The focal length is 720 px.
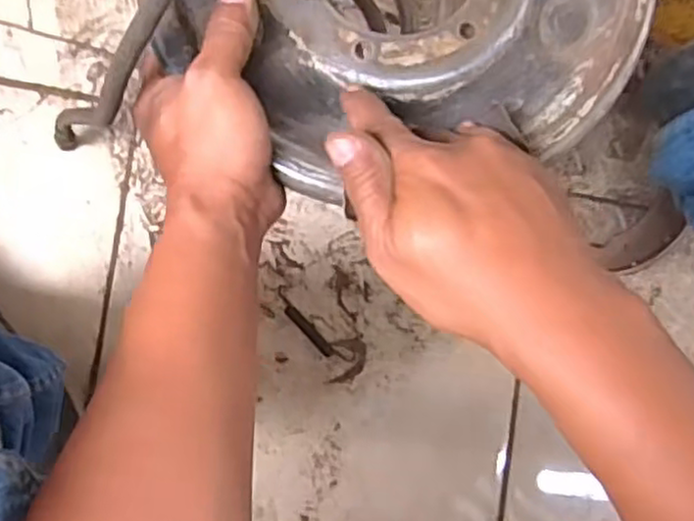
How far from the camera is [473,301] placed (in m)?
0.281

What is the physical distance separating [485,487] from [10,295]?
48.2 centimetres

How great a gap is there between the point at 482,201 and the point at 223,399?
0.130 meters

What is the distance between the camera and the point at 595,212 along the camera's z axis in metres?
0.762

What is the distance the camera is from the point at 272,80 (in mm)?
381

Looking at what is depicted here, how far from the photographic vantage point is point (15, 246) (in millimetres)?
607

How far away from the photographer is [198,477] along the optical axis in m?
0.260

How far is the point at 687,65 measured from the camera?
0.580 metres

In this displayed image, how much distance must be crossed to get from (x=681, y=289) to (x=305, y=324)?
39.6 centimetres

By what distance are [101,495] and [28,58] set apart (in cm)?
49.3

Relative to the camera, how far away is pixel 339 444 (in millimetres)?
674

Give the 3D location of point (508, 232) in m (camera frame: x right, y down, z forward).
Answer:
(0.060, -0.011, 0.281)

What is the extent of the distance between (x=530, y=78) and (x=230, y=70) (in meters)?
0.166

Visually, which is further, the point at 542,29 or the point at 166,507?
the point at 542,29

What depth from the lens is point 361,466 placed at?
683mm

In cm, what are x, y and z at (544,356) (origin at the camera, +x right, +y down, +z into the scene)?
(7.1, 3.5, 27.1)

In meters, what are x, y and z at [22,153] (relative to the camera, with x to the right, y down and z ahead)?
(-0.286, -0.093, 0.607)

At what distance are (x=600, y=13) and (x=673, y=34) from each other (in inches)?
10.67

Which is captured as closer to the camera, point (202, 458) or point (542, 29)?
point (202, 458)

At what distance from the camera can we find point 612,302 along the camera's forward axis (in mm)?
265
